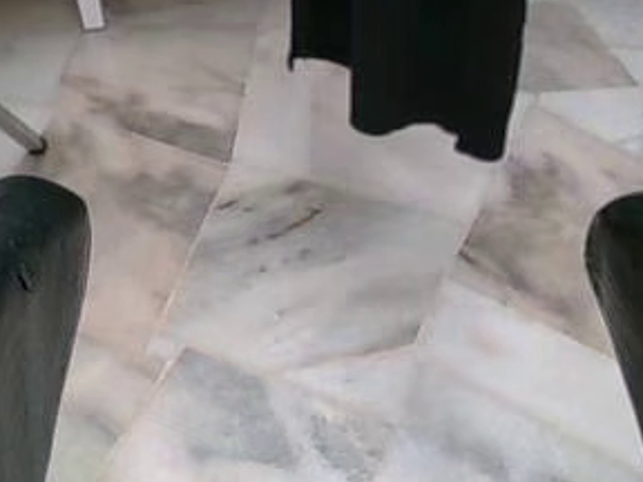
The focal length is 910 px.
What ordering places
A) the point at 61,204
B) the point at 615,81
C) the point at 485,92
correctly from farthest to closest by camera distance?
the point at 615,81 > the point at 485,92 > the point at 61,204

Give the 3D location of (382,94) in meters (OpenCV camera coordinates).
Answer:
(0.065, -0.155, 0.944)

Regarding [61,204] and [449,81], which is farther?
[449,81]

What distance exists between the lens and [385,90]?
94.0 cm

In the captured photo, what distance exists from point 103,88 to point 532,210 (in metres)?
0.675

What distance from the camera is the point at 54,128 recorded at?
4.347 ft

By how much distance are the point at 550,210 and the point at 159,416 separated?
1.835 feet

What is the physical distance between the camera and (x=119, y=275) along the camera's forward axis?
3.690ft

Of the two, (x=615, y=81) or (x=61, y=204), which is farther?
(x=615, y=81)

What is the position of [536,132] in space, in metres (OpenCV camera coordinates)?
(0.307, -0.155, 1.287)

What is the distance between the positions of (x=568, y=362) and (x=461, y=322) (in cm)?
12.5

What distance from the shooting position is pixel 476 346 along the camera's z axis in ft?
3.417

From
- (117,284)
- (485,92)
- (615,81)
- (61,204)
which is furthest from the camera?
(615,81)

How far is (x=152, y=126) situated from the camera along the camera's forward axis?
52.10 inches

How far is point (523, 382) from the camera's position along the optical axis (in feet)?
3.308

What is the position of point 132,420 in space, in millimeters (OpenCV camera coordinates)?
(-203, 193, 987)

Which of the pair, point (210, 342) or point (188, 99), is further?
point (188, 99)

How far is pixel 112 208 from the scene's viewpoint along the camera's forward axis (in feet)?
3.953

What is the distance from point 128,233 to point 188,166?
0.470 ft

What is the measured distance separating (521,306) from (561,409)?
13.9 cm

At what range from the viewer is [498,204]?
119.2 cm

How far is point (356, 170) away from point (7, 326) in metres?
1.178

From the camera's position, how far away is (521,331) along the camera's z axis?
3.459 feet
